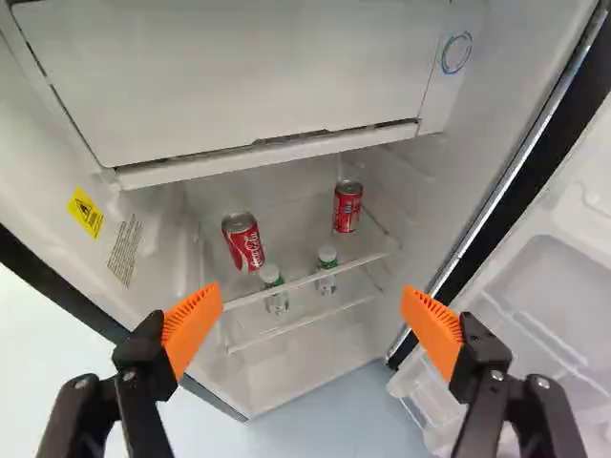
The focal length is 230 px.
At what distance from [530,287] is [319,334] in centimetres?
59.7

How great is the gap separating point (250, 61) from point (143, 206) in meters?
0.205

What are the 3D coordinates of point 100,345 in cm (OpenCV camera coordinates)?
(-68.2, 34.1, 71.2)

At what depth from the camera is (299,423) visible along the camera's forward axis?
584 millimetres

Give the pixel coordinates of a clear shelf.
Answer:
[310,278]

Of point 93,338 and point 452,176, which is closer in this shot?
point 452,176

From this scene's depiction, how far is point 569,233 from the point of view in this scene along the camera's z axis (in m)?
0.185

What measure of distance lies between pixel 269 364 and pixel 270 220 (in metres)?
0.420

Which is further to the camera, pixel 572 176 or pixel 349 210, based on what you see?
pixel 349 210

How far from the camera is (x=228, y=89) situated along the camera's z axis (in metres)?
0.185

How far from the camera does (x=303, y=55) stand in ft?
0.623

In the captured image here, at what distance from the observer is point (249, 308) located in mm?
554

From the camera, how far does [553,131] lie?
21.5cm

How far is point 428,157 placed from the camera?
1.139ft

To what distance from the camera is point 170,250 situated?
0.312 m

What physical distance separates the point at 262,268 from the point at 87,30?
40.4cm

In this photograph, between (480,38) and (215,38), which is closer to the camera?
(215,38)

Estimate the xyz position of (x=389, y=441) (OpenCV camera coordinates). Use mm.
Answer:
(188, 505, 560)
